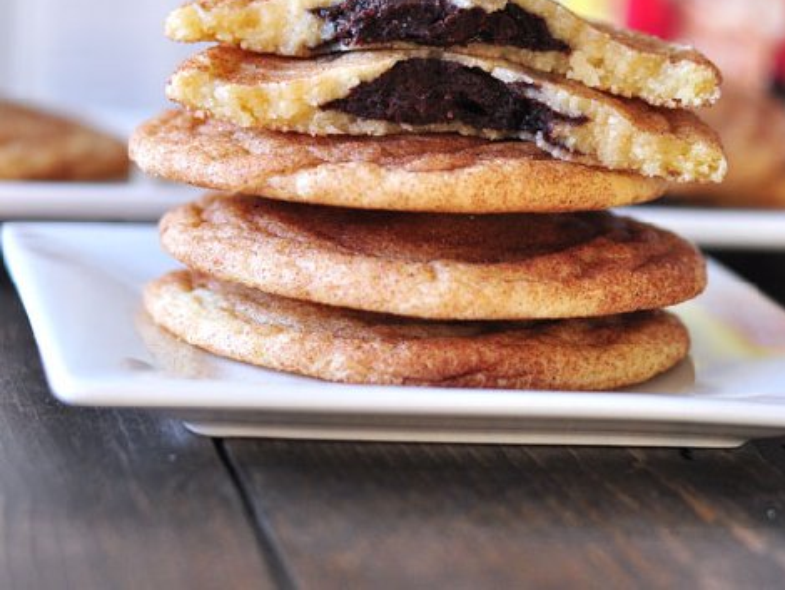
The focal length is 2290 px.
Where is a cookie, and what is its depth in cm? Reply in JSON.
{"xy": [448, 107], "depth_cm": 34.2}
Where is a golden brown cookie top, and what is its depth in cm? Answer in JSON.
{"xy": [415, 341], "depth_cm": 33.1}
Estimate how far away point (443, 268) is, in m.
0.331
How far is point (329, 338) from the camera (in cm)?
33.2
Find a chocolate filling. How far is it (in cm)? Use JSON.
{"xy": [451, 99], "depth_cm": 34.2}
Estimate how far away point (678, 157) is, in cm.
34.4
